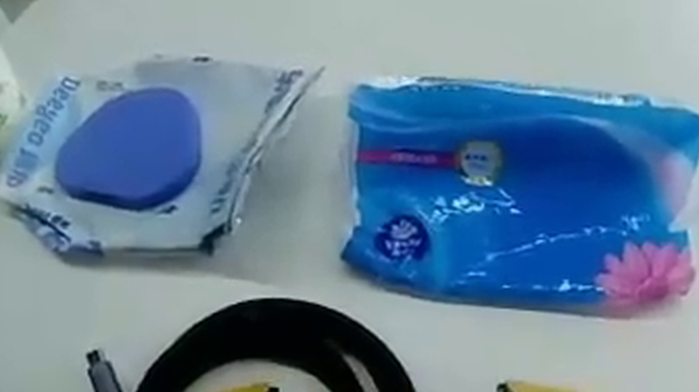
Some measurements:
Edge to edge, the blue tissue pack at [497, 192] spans 8 cm.
